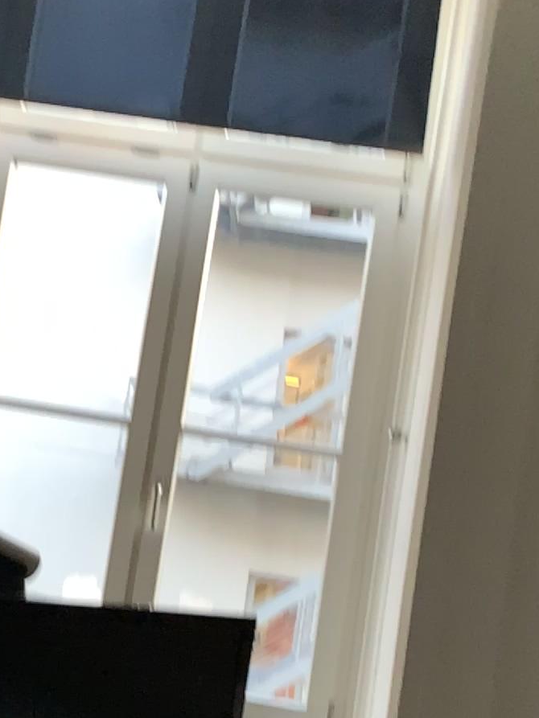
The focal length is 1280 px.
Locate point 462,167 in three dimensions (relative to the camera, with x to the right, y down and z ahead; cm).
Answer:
(49, -49, 334)

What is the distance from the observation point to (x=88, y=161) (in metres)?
3.75

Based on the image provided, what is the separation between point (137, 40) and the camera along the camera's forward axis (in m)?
3.63

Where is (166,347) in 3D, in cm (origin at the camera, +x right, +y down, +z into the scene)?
(-30, -3, 372)

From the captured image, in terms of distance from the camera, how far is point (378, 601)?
3463 millimetres

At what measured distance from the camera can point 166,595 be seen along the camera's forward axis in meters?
3.69

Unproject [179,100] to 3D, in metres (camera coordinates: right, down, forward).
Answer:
(-0.25, -0.72, 3.56)

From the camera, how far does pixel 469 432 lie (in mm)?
3181

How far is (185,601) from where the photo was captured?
3.71 m

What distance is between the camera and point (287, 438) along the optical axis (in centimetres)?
374

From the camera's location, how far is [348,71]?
3.61 metres

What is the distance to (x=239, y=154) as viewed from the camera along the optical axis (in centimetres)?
365
